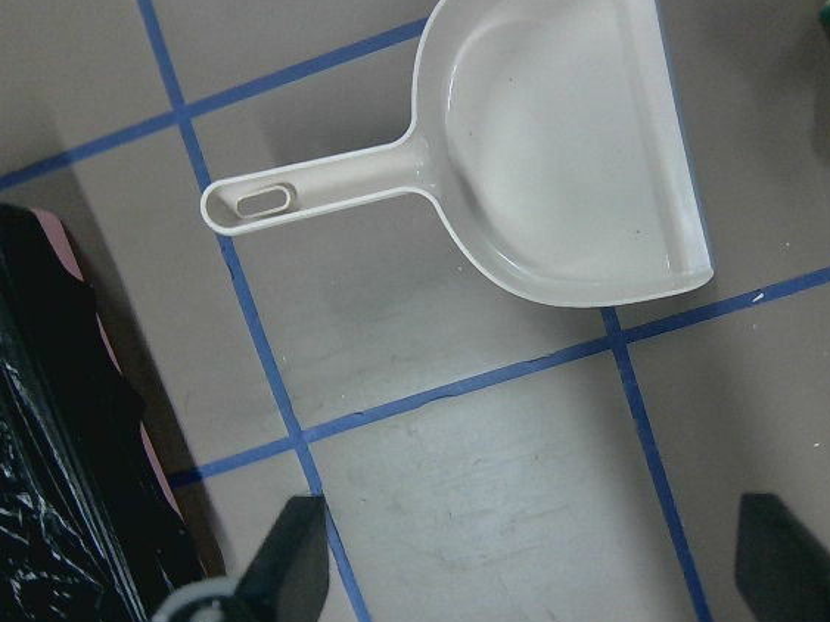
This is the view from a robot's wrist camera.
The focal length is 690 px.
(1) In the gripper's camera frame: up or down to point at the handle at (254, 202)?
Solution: In the wrist camera frame, the gripper points at the handle by going up.
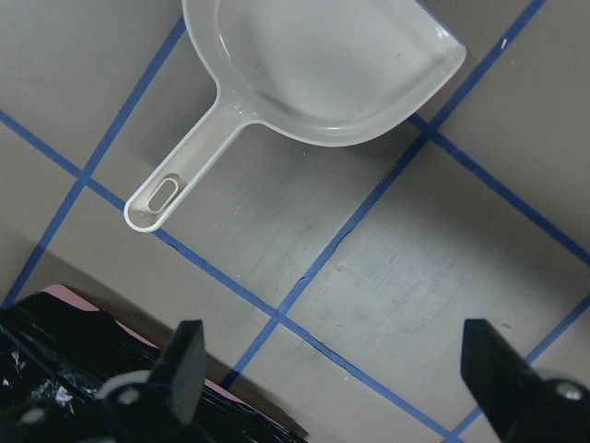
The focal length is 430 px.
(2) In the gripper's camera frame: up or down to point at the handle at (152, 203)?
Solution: In the wrist camera frame, the gripper points at the handle by going up.
